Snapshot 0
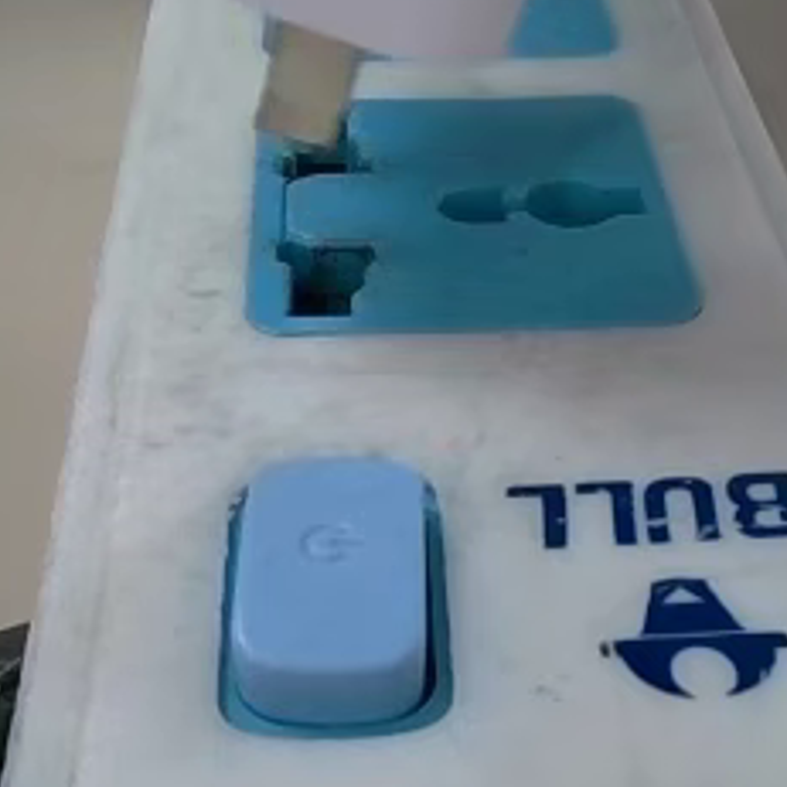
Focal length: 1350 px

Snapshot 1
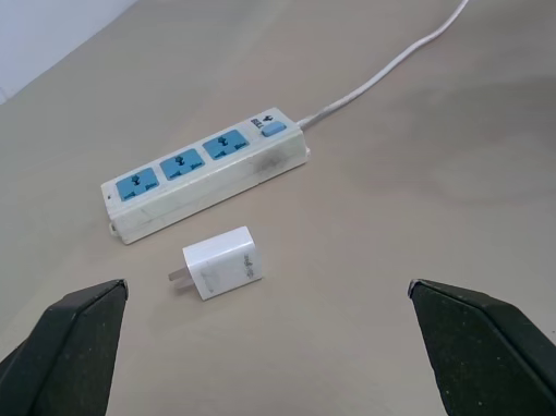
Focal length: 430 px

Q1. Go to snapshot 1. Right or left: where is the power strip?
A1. left

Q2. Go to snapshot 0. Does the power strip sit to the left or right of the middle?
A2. right

